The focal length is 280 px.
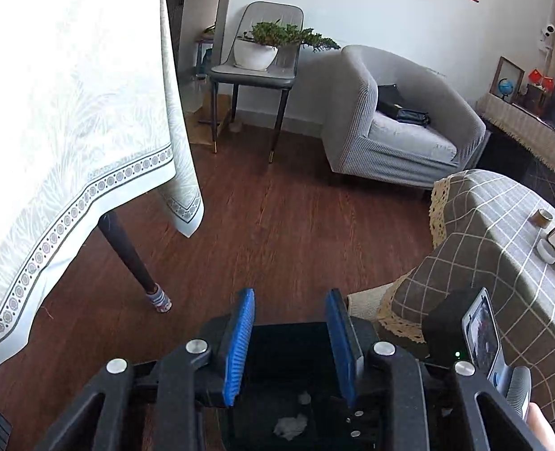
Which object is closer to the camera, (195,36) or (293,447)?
(293,447)

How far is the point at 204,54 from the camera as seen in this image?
2.749 m

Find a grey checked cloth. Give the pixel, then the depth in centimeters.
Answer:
(517,265), 21.3 centimeters

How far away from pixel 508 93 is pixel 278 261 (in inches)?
70.90

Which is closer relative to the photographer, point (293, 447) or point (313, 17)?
point (293, 447)

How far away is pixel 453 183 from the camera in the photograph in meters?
0.386

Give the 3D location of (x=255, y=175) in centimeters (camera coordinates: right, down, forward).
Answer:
(-10.4, -23.0, 125.0)

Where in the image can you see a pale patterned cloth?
(46, 131)

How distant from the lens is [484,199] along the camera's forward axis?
1.020 feet

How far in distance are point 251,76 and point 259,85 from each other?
2.13 inches

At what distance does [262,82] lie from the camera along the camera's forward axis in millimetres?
1115

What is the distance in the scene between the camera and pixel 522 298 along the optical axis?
190 millimetres

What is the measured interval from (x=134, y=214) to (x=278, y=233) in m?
0.548

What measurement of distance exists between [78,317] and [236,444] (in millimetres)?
532

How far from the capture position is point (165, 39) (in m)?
0.285

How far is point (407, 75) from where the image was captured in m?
1.267

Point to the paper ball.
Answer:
(290, 425)

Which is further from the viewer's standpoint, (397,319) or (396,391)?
(397,319)

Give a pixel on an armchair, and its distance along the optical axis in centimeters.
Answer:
(400, 126), 105.4 centimeters

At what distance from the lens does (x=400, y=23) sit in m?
1.164

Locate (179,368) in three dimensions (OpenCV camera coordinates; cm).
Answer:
(-3.2, 4.5, 7.6)
